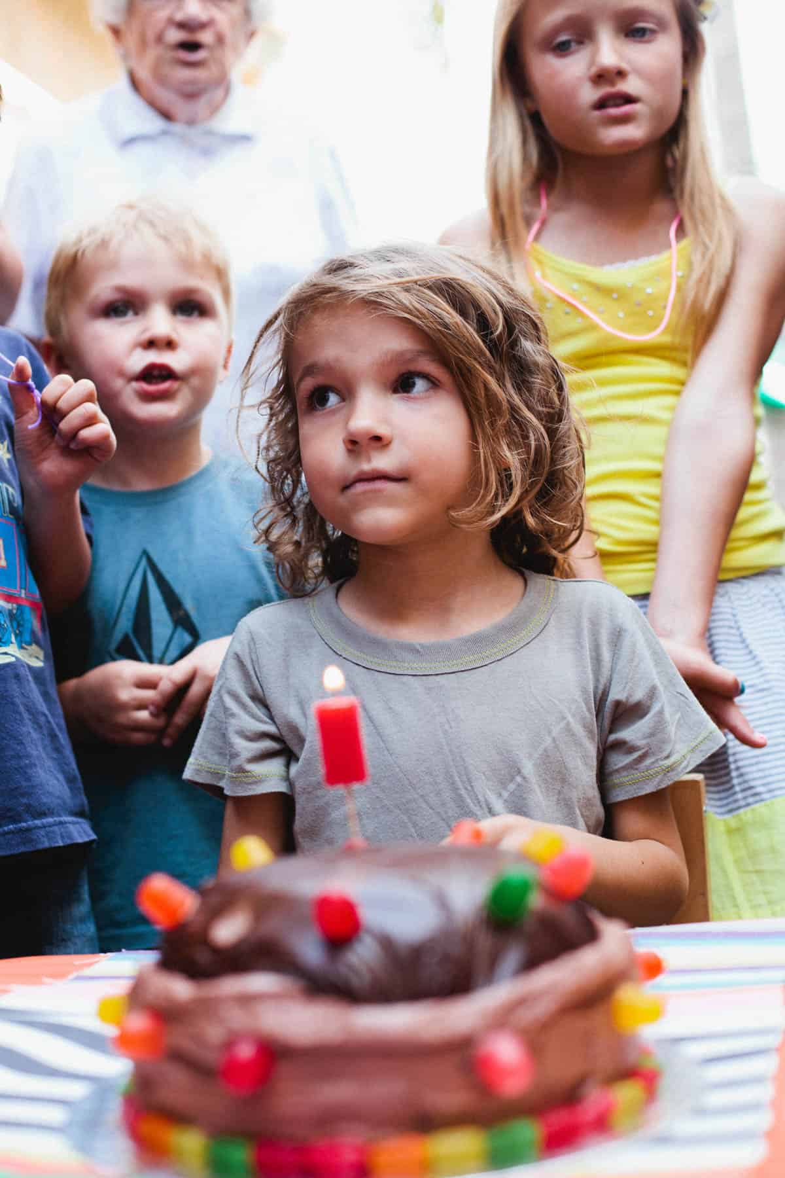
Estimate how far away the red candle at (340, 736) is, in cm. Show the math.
Edge pixels: (334, 696), (347, 787)
True size ≈ 4.2 cm
Size in pixels = √((347 − 334)² + (787 − 696)²) = 92 px
Focal length ≈ 2420 px
Distance = focal length × true size / size in pixels = 2420 × 4.2 / 92 = 110.5 cm
